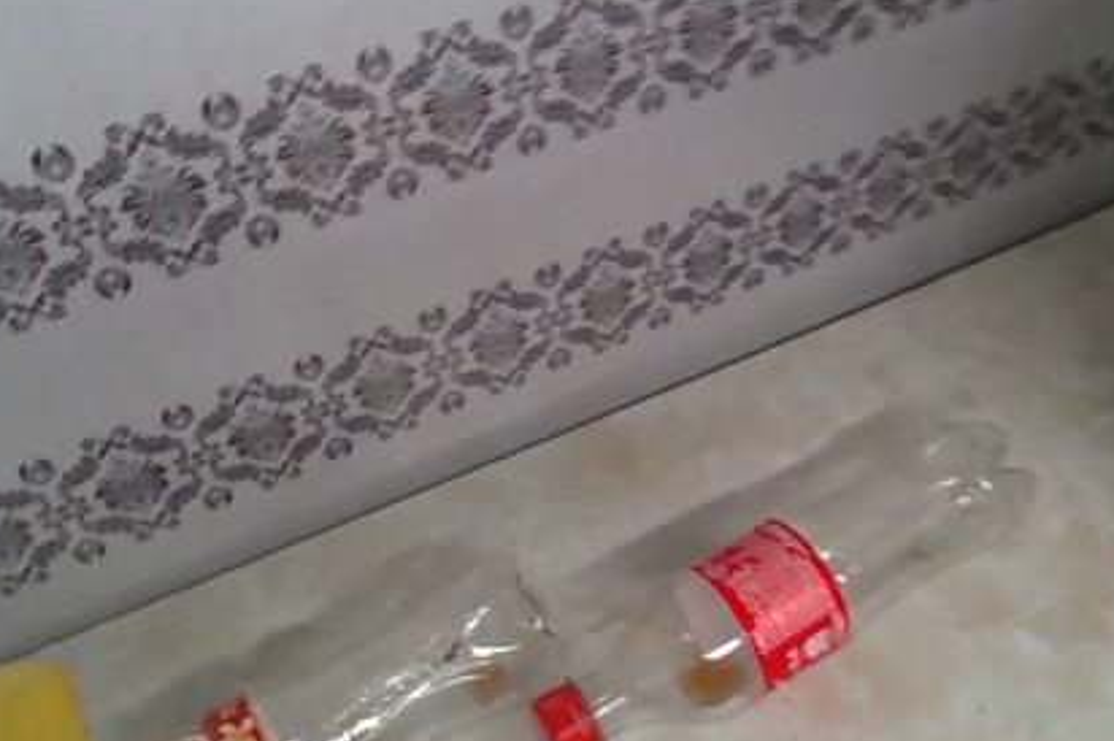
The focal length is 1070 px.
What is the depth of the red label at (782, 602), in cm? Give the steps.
Actual size ≈ 5.7 cm
Edges: (744, 538), (818, 661)
Size in the image = √((818 − 744)² + (661 − 538)²) = 144 px
Distance = focal length × actual size / size in the image = 1070 × 5.7 / 144 = 42.4 cm
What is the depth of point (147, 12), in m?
0.355
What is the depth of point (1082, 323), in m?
0.609
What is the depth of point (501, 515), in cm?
53.5
